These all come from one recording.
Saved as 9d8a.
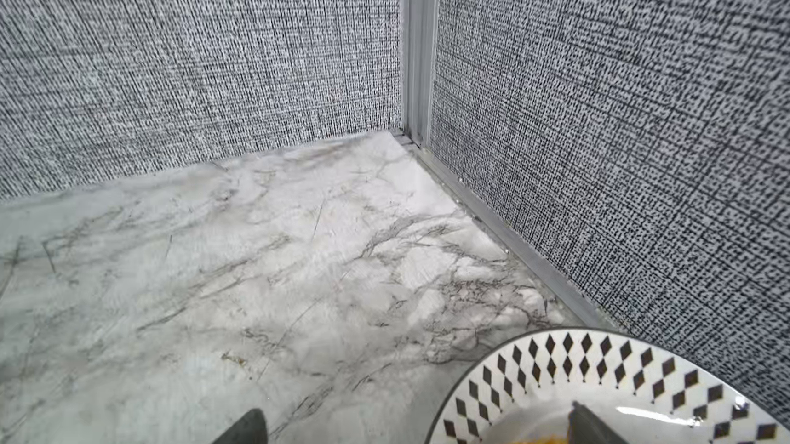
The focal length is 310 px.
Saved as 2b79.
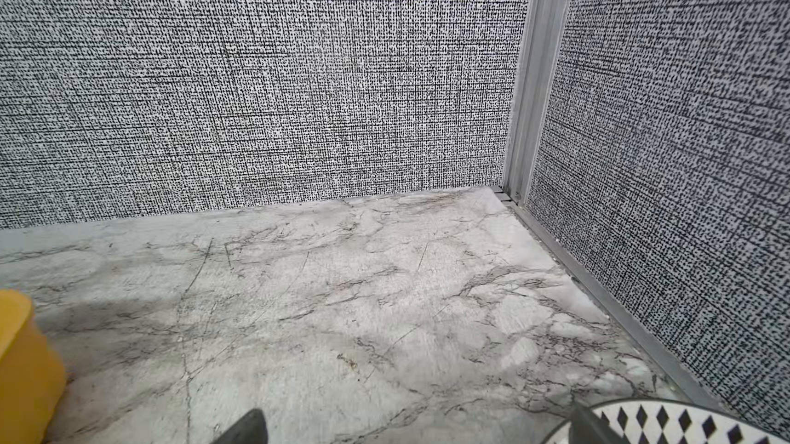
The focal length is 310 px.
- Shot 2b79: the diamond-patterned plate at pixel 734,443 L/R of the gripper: right
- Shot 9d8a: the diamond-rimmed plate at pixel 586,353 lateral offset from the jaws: 105 millimetres to the right
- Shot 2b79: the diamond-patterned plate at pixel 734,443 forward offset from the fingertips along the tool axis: 48 millimetres
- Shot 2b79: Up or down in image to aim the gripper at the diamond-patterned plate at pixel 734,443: down
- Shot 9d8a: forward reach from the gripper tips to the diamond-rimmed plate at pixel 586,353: 87 millimetres
